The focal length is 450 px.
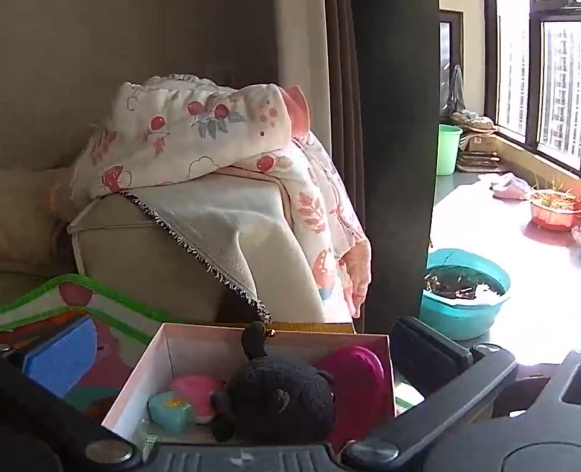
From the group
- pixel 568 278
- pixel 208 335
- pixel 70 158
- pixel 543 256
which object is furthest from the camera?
pixel 543 256

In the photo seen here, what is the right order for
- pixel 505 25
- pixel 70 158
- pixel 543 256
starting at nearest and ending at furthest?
pixel 70 158
pixel 543 256
pixel 505 25

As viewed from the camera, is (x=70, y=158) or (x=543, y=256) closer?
(x=70, y=158)

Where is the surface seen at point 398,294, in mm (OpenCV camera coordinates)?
(287, 156, 1170)

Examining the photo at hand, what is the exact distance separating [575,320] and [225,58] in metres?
1.46

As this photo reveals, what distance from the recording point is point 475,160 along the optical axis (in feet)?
9.97

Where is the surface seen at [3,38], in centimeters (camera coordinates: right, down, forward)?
(-89.2, -62.1, 110.9)

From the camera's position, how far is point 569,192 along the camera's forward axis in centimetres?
225.5

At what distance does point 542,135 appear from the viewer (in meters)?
2.78

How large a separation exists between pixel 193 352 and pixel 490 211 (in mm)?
2266

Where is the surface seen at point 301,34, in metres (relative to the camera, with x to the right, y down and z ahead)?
(0.025, -0.357, 0.746)

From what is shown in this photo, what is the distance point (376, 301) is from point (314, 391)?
88.5 centimetres

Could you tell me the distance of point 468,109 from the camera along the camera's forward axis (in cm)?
342.6

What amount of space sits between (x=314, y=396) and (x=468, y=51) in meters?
3.67

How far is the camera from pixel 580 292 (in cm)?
151.0

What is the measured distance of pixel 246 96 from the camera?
21.35 inches

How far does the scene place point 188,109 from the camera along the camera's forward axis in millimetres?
549

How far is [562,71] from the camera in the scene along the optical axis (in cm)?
238.9

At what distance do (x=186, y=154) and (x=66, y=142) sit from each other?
681mm

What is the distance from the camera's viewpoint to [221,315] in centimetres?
51.5

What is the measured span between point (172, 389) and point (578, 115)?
2849 millimetres

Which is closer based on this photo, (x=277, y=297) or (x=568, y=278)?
(x=277, y=297)
